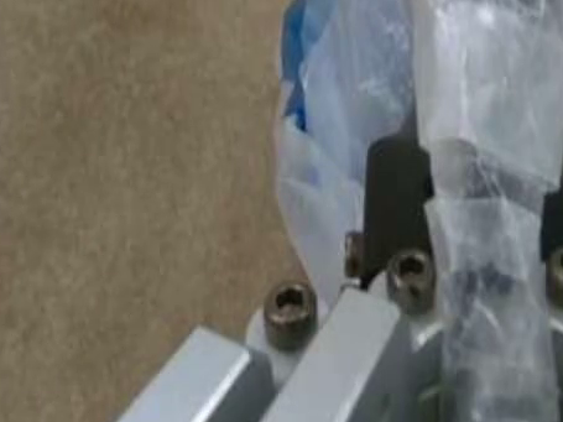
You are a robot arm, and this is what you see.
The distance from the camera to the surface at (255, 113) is 42cm.
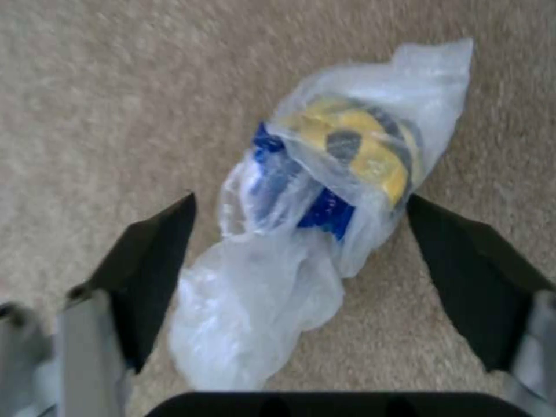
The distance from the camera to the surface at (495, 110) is 13cm.
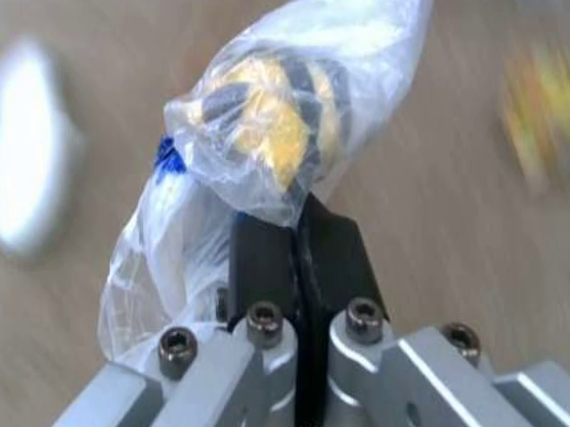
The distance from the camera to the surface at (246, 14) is 55cm.
